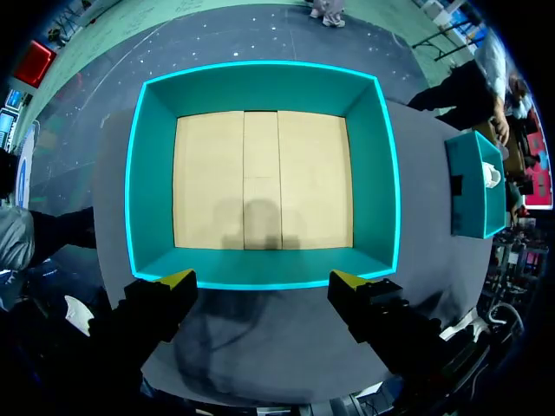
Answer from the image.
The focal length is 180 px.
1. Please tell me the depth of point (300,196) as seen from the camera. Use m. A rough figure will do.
Maybe 0.33 m.
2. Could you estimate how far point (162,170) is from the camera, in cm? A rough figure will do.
Looks like 28 cm.
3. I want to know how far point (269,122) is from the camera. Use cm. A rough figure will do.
I'd say 33 cm.
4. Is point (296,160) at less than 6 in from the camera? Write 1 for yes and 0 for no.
0
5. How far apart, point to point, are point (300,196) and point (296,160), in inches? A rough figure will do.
I get 3 in.
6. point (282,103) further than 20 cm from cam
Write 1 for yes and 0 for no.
1
